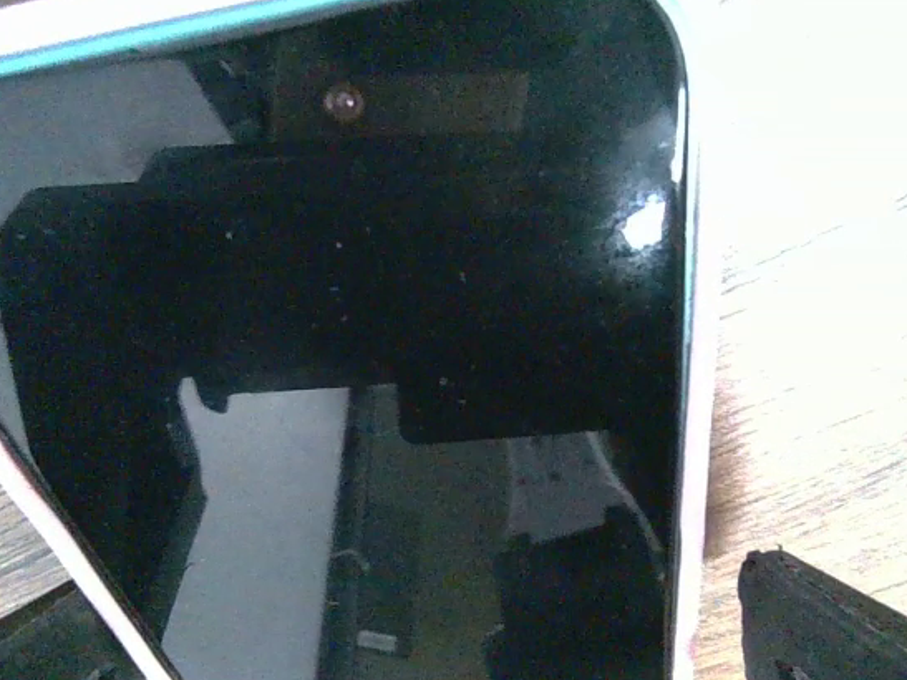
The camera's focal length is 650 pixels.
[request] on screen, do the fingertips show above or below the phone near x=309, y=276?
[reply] below
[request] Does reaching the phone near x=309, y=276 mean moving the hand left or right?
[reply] left
